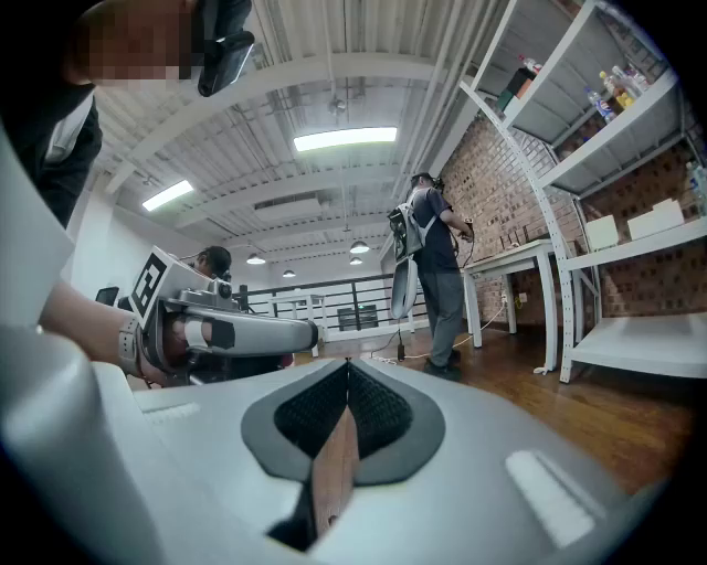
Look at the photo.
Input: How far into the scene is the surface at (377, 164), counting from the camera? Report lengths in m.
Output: 2.473 metres, roughly.
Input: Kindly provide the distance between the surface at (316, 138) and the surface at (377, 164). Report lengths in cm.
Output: 137.4 centimetres or so.
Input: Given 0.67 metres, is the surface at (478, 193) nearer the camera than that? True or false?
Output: false
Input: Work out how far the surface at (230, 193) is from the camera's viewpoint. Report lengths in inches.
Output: The camera is 97.1 inches from the surface at (230, 193).
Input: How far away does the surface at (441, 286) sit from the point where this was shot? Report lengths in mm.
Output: The camera is 1008 millimetres from the surface at (441, 286).
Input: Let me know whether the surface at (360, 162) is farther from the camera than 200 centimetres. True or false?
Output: true
